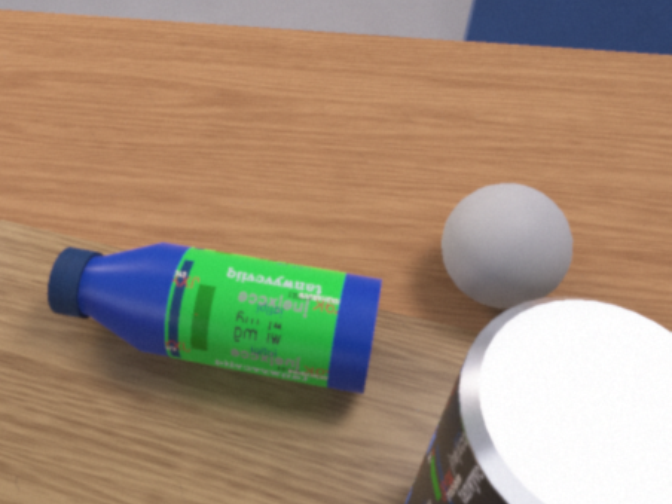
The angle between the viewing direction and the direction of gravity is 37°.
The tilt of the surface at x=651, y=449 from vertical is 90°.
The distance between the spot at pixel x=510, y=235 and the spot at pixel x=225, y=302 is 12.1 cm.
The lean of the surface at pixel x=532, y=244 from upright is 54°.
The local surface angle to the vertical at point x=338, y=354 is 37°.
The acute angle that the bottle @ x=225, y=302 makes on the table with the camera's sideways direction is 10°.
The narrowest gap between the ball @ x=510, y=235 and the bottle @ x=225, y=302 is 3.4 cm.
